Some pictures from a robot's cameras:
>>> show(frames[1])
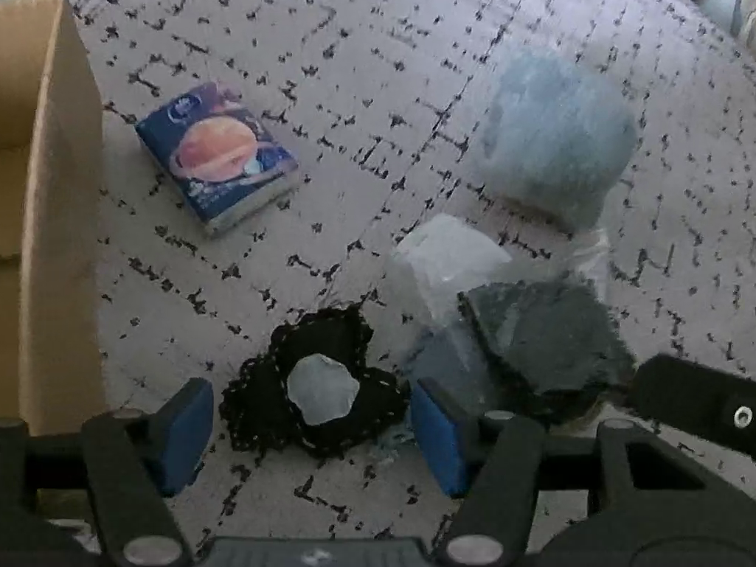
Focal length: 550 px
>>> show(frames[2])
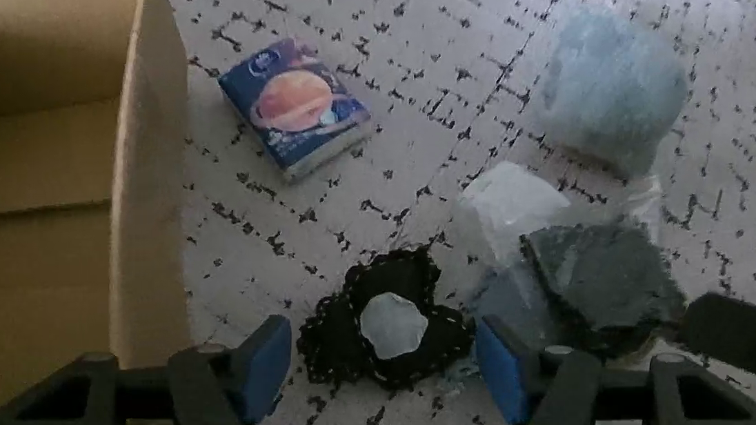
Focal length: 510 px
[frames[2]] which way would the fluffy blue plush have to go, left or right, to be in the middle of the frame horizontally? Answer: left
